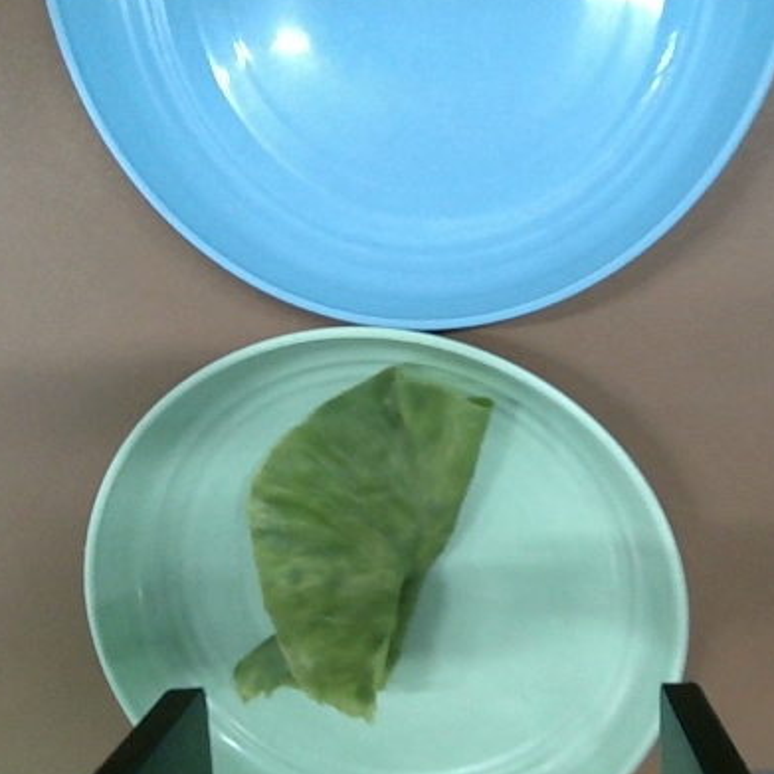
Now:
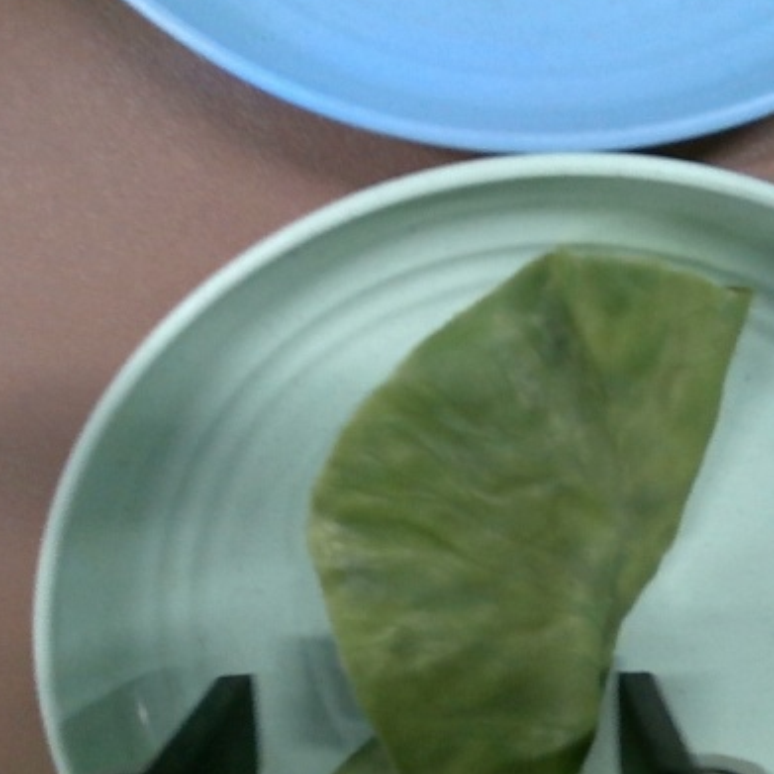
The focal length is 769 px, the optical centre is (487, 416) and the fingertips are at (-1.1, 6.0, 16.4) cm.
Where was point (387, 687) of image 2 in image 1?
[282, 597]
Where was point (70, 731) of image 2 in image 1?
[99, 604]
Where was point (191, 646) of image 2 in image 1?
[174, 562]
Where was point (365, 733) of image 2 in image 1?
[270, 630]
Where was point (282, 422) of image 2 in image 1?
[239, 440]
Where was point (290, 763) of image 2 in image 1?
[226, 641]
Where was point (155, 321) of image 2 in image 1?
[176, 379]
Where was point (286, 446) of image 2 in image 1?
[241, 453]
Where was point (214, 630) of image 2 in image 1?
[189, 554]
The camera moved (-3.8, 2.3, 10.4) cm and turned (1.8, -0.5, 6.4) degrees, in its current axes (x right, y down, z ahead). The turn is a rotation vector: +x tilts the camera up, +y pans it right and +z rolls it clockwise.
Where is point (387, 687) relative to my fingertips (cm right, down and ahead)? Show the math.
Match in image 1: (282, 597)
Lens distortion: small
Corrected for the turn = (282, 597) rotated by (-1.8, 0.5, -6.4) degrees = (310, 644)
Disparity in x = 310 - 387 = -77 px
Pixels from centre = 310 - 487 = -177 px
Depth = (focal length · move right - pixels from centre · move ahead) / disparity = (769 · (-3.8) - (-177) · 10.4) / (-77) = (-2922.2 - (-1840.8)) / (-77) = -1081.4 / (-77) = 14.0 cm
Right of the camera = (x - centre x) · depth / focal length = (387 - 487) · 14.0 / 769 = -1.8 cm
Down from the camera = (y - centre y) · depth / focal length = (687 - 416) · 14.0 / 769 = 4.9 cm
Offset = (right, down, depth) - fingertips = (-1.8, 4.9, 14.0) - (-1.1, 6.0, 16.4) = (-0.7, -1.1, -2.4) cm
Between the fingers? maybe
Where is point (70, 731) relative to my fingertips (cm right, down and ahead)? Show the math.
Match in image 1: (99, 604)
Lens distortion: small
Corrected for the turn = (99, 604) rotated by (-1.8, 0.5, -6.4) degrees = (129, 671)
Disparity in y = 671 - 731 = -60 px
Pixels from centre = 671 - 416 = 255 px
Depth = (focal length · move down - pixels from centre · move ahead) / disparity = (769 · 2.3 - 255 · 10.4) / (-60) = (1768.7 - 2652) / (-60) = -883.3 / (-60) = 14.7 cm
Right of the camera ≈ -8.1 cm
Down from the camera ≈ 6.1 cm
Offset = (right, down, depth) - fingertips = (-8.1, 6.1, 14.7) - (-1.1, 6.0, 16.4) = (-7.0, 0.1, -1.7) cm
Between the fingers? no
